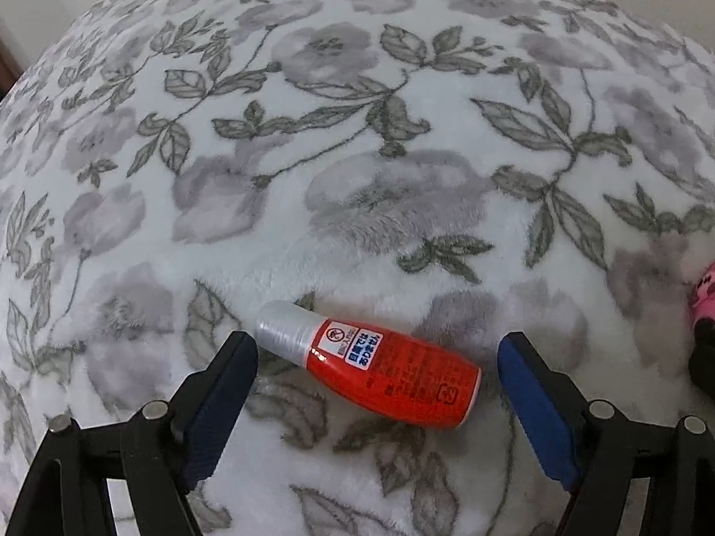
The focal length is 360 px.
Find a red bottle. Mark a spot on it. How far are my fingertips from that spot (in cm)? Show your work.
Where the fingertips would meet: pixel (374, 334), depth ≈ 13.1 cm
Red bottle: pixel (401, 376), depth ≈ 10.1 cm
Forward = object depth - fingertip depth = 10.1 - 13.1 = -3.0 cm
Right of the fingertips ≈ 0.8 cm
Down from the fingertips ≈ 0.5 cm
Distance = √(forward² + right² + down²) = √((-3.0)² + 0.8² + 0.5²) = 3.1 cm
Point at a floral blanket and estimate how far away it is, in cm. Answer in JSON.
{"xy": [453, 153], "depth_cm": 15.8}
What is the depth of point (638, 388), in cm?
10.6
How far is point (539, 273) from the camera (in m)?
0.131
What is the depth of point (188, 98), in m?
0.192
